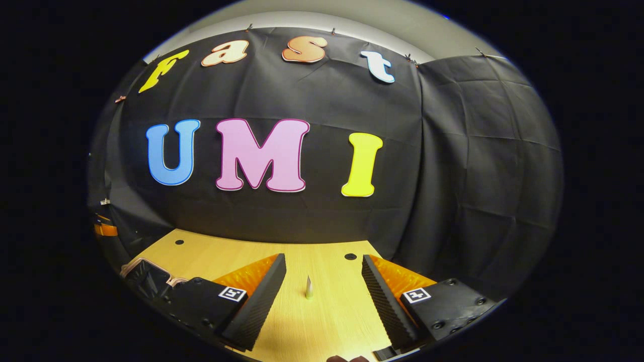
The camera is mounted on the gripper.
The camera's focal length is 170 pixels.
- Along the viewing direction, how far away is point 206,91 in inches?
= 16.7
- Say the depth of point 340,124. Measure in inches.
= 23.9
- Say which is nearer to the lens: point 303,270 or point 412,110.
= point 303,270
- How much distance separates the camera from point 283,125 in inches?
= 21.8
- What's the camera's distance to point 265,208 in inches?
= 25.0
- What's the straight distance from point 206,91 over to point 283,125 in inches?
= 16.3
- Tell me the distance from the viewpoint to point 258,257. Measure in inches.
= 23.5
- Determine the distance from point 303,270 to point 340,124. Measure in inches.
= 26.6
